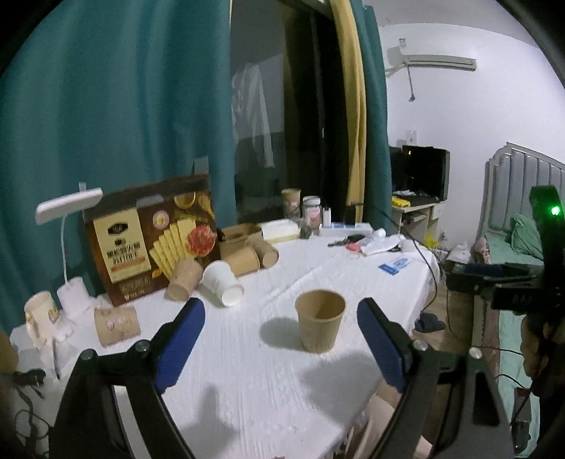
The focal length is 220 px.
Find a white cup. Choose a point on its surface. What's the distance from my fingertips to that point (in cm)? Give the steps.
Where the fingertips would meet: pixel (279, 296), depth ≈ 13.1 cm
White cup: pixel (218, 278), depth ≈ 42.7 cm
Ahead = object depth - fingertip depth = 42.7 - 13.1 = 29.6 cm
Right of the fingertips ≈ -12.4 cm
Down from the fingertips ≈ 4.2 cm
Straight-line distance = √(ahead² + right² + down²) = √(29.6² + (-12.4)² + 4.2²) = 32.4 cm
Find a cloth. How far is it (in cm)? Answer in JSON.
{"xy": [352, 61], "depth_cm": 83.5}
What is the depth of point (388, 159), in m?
1.047
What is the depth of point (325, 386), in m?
0.245
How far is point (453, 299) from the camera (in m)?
1.328
